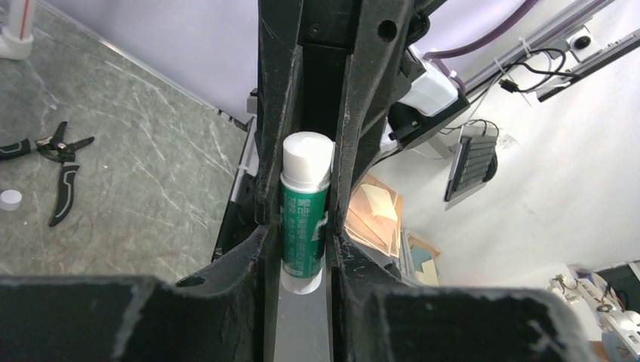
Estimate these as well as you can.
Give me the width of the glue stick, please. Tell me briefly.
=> Roughly 1.7 cm.
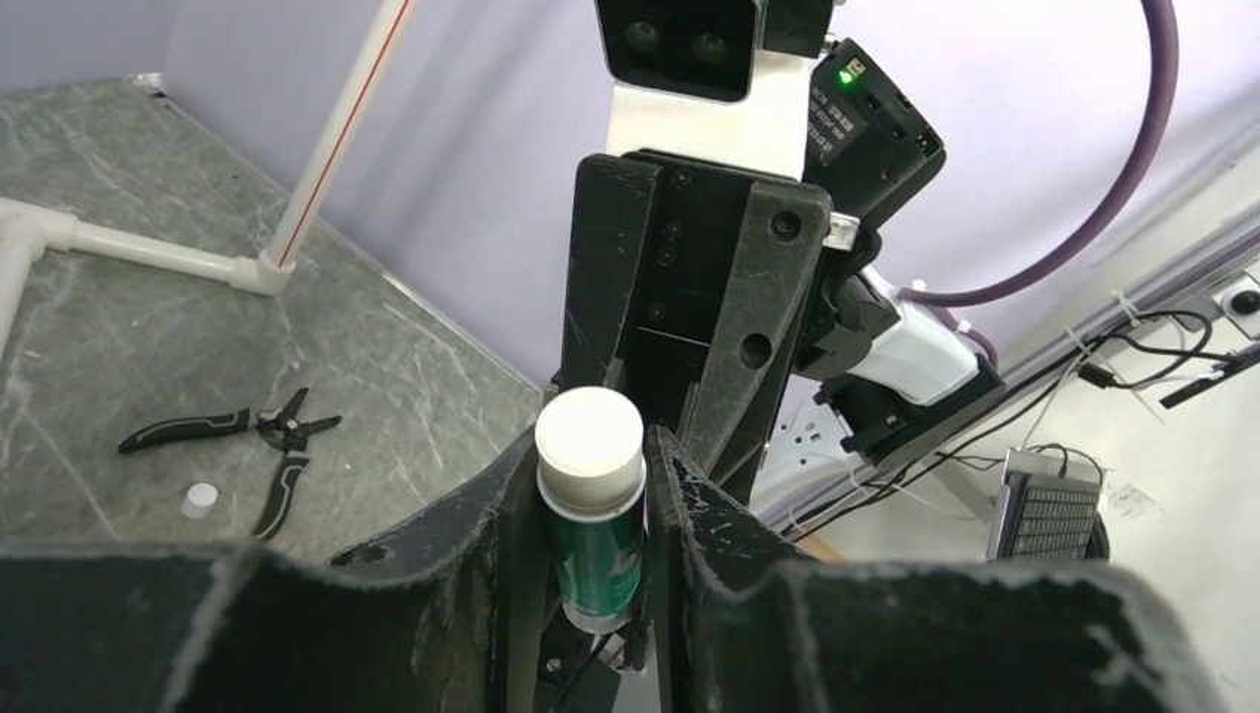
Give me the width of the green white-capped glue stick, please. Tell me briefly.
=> Roughly 1.6 cm.
